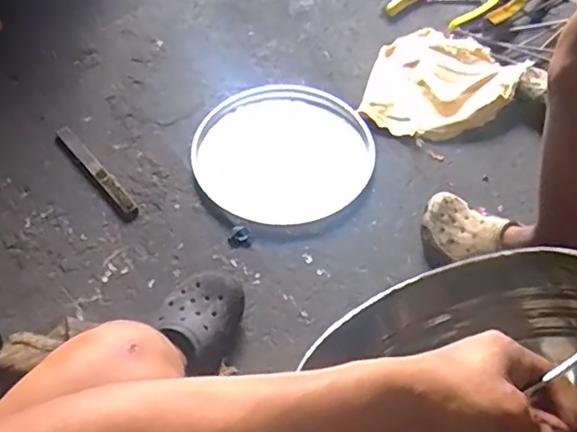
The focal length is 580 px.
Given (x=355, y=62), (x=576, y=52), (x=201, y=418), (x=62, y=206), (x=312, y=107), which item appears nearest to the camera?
(x=201, y=418)

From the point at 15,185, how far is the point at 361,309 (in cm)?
62.2

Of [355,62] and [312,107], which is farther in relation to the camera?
[355,62]

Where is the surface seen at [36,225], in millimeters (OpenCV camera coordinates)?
(-401, 15, 922)

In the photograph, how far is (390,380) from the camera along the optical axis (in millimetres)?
328

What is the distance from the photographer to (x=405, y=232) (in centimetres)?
92.2

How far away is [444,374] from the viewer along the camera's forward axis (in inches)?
13.22

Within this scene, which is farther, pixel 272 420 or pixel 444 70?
pixel 444 70

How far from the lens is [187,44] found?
118.3 centimetres

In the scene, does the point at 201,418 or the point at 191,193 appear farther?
the point at 191,193

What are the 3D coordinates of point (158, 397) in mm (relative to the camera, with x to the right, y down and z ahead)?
(-62, 87, 277)

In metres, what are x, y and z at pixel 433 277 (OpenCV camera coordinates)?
(0.163, 0.069, 0.647)

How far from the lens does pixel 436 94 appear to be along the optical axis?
1.069 m

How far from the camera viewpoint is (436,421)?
33.3cm

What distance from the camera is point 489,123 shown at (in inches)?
40.58

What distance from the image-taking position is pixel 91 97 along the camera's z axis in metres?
1.081

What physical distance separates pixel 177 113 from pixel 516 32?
67.6 cm

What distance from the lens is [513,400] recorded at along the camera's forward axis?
0.334 m

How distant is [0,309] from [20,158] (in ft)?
0.960

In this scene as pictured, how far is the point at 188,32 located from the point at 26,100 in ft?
1.134

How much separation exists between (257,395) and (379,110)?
32.58 inches

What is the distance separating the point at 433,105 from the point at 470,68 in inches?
4.52

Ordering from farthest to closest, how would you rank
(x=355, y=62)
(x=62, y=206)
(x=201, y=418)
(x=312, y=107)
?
(x=355, y=62) → (x=312, y=107) → (x=62, y=206) → (x=201, y=418)
